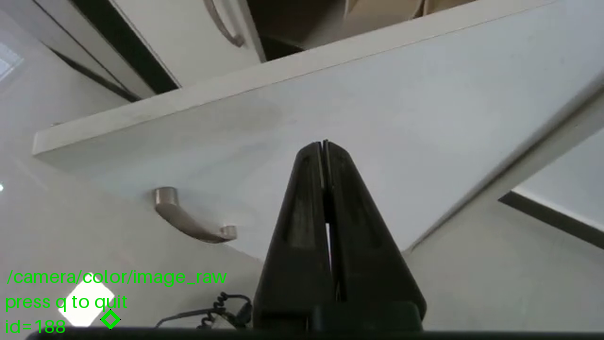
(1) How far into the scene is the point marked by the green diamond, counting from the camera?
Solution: roughly 914 millimetres
